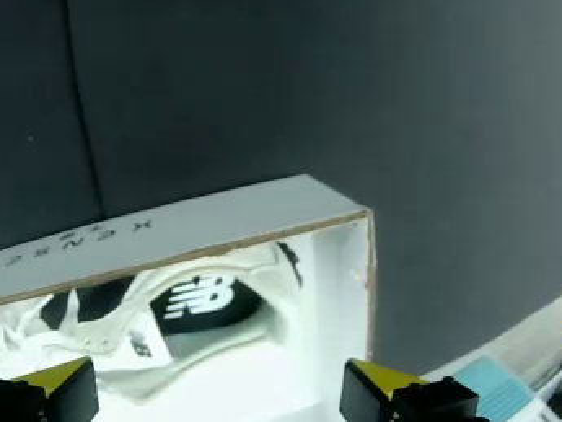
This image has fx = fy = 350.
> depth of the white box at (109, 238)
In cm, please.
21.2
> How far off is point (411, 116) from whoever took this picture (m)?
0.306
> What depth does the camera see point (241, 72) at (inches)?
9.9
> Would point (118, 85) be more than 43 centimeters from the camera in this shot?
no
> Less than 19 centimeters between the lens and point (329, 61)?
no
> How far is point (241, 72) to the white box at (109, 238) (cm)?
15.8
